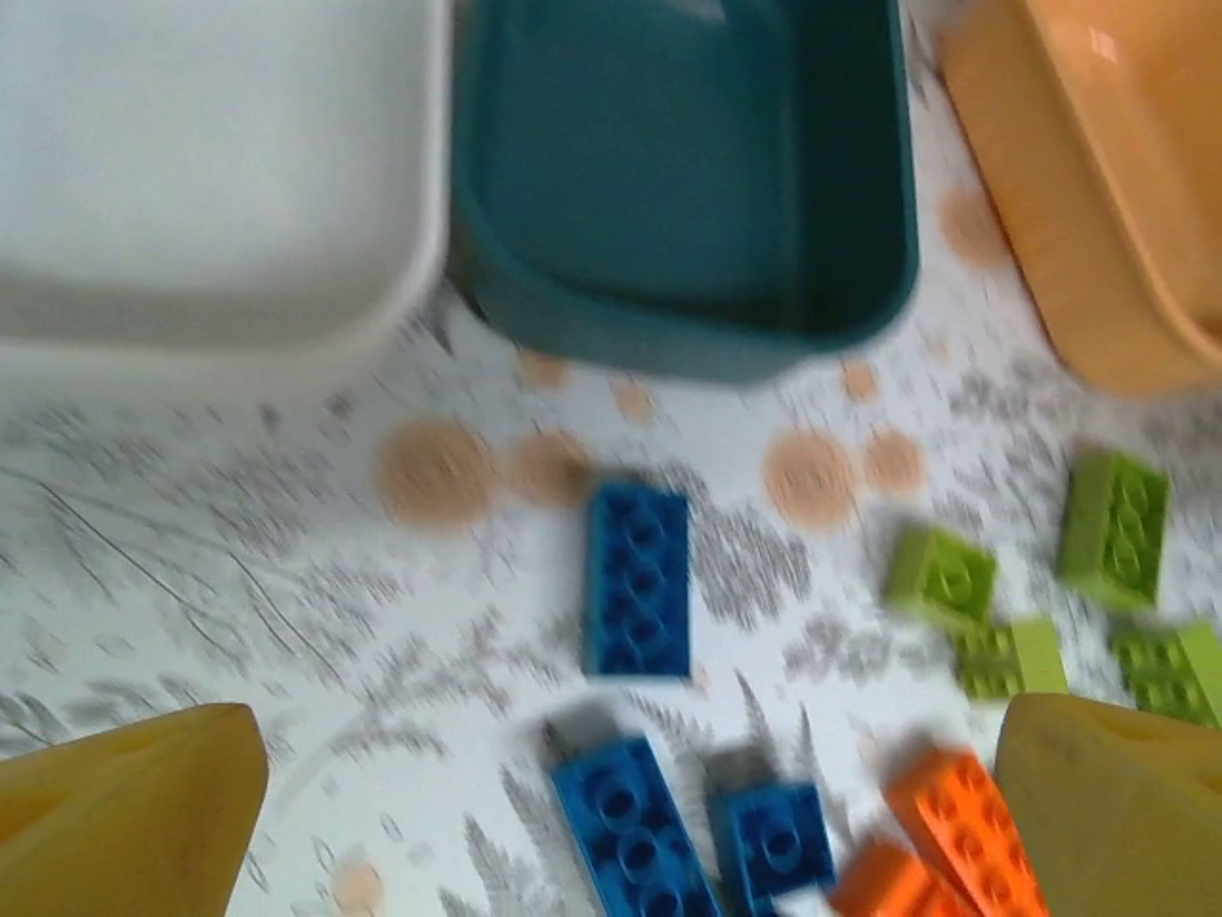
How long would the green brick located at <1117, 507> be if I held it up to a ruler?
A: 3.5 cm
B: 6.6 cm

B

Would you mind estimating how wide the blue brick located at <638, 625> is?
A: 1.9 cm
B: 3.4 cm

B

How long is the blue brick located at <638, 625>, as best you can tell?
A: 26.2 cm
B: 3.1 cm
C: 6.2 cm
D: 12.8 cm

C

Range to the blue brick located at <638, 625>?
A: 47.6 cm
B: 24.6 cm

B

